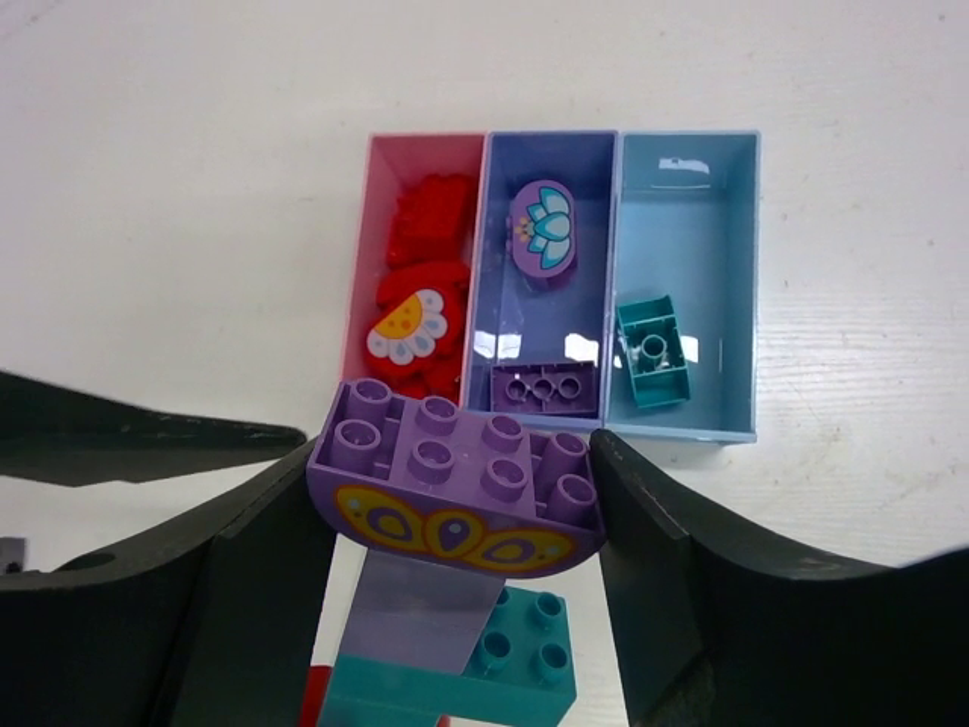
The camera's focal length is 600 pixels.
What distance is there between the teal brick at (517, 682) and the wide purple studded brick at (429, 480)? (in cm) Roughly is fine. 7 cm
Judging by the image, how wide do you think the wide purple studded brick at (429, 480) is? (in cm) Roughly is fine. 3 cm
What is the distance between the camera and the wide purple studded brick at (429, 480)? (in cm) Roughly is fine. 12 cm
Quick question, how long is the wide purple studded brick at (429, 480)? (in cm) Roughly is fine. 6 cm
